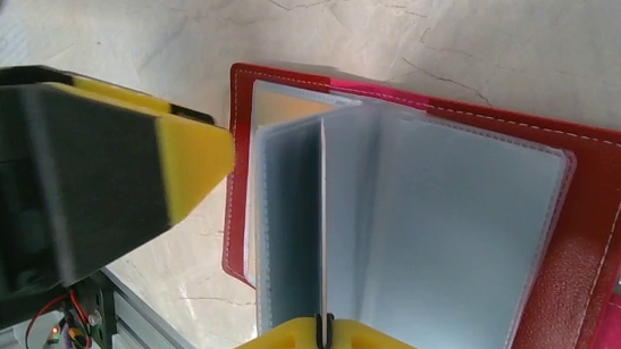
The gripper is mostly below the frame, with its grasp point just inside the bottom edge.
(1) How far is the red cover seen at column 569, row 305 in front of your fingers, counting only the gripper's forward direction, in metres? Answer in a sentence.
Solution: Looking down the gripper's axis, the fingertips are behind the red cover seen at column 569, row 305 by 0.027 m.
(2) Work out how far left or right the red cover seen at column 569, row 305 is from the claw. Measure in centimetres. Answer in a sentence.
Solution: The sideways correction needed to align the end effector with the red cover seen at column 569, row 305 is 6.8 cm to the right.
